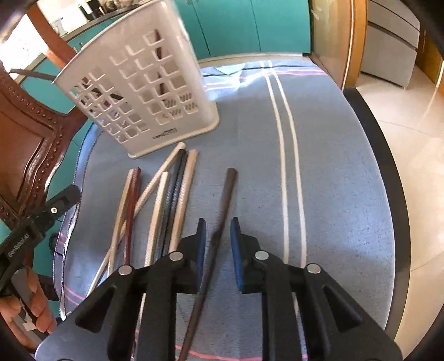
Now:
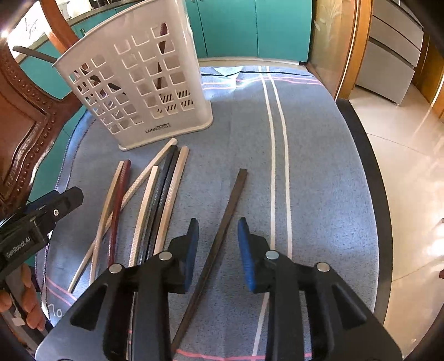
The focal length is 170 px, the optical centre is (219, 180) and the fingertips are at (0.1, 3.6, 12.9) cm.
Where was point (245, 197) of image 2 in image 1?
[256, 196]
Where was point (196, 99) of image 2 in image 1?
[198, 101]
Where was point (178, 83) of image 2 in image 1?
[179, 87]
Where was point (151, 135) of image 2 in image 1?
[158, 141]
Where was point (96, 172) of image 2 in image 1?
[108, 181]
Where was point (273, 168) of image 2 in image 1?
[283, 165]
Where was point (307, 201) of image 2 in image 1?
[319, 196]
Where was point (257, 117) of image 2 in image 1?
[263, 114]
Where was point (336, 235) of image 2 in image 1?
[351, 230]
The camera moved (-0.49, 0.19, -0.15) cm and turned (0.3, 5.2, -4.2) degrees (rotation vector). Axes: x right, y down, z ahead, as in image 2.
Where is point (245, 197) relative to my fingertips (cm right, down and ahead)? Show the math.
In image 1: (256, 196)
Lens distortion: small
Without the rotation = (256, 196) rotated by (-0.3, -5.2, 4.2) degrees = (239, 199)
Parallax in x = 239 - 245 = -6 px, too small to triangulate
Depth by eye: about 14.1 cm
Right of the camera = (x - centre x) * depth / focal length = (245 - 219) * 14.1 / 170 = 2.2 cm
Down from the camera = (y - centre y) * depth / focal length = (197 - 180) * 14.1 / 170 = 1.4 cm
Offset = (right, down, depth) - fingertips = (2.2, 1.4, 14.1) - (0.1, 3.6, 12.9) = (2.1, -2.2, 1.2) cm
If I closed now, would that point be between the fingertips? no
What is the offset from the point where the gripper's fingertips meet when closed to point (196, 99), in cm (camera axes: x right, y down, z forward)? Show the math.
In image 1: (198, 101)
Lens distortion: small
Without the rotation = (198, 101) rotated by (-0.3, -5.2, 4.2) degrees = (188, 99)
Parallax in x = 188 - 196 = -8 px, too small to triangulate
Depth by eye: about 15.7 cm
Right of the camera: about -2.4 cm
Down from the camera: about -8.2 cm
Offset = (right, down, depth) - fingertips = (-2.4, -8.2, 15.7) - (0.1, 3.6, 12.9) = (-2.5, -11.8, 2.8) cm
If I closed now, would that point be between the fingertips? no
